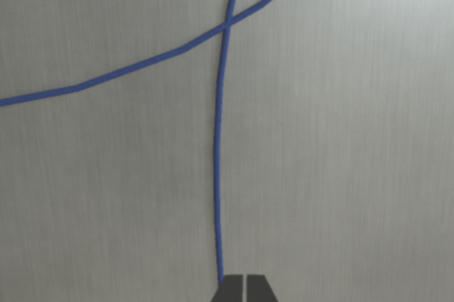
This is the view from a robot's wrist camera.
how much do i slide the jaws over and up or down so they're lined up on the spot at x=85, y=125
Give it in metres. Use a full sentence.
Relative to where the gripper currently aims, the spot at x=85, y=125 lies 0.069 meters to the left and 0.007 meters up.
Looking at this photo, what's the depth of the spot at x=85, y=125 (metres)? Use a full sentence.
The camera's distance to the spot at x=85, y=125 comes out to 0.176 meters.
